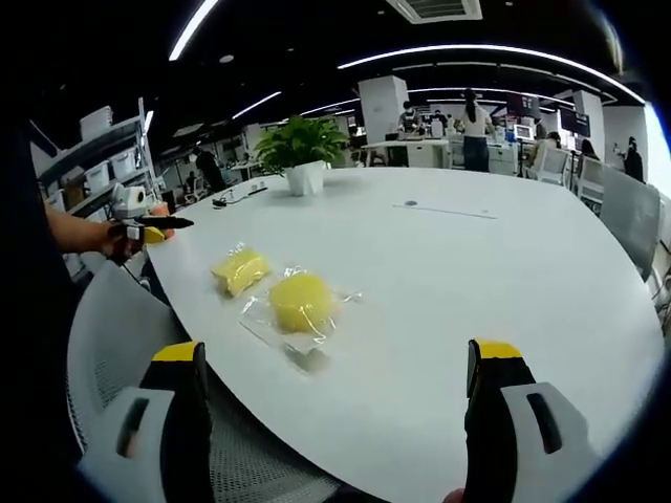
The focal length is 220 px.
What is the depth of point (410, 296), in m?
0.29
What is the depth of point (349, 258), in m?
0.40
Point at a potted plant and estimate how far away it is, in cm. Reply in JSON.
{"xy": [299, 149], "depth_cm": 75.3}
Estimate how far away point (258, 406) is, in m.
0.18
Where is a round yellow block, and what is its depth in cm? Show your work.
Location: (301, 301)
Opposite edges: (269, 302), (332, 302)
Span in pixels = 332 − 269 = 63 px
Physical span ≈ 7.9 cm
Depth = focal length × physical span ÷ span in pixels = 220 × 7.9 ÷ 63 = 27.6 cm
